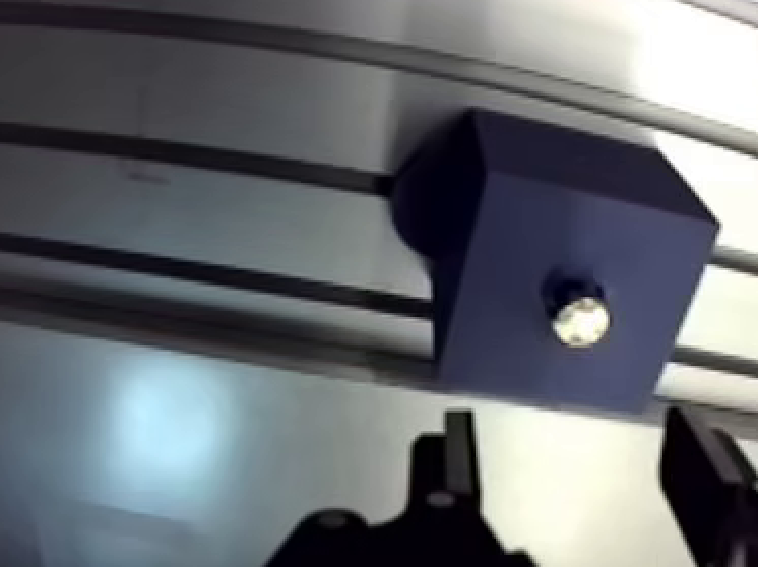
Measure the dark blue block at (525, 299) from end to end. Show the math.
Real span ~ 9.7 cm
Edges: (503, 399), (565, 128)
Span in the image = sqrt((565 - 503)**2 + (399 - 128)**2) = 278 px
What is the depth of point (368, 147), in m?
0.280
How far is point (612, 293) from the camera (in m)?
0.236
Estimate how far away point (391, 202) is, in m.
0.294
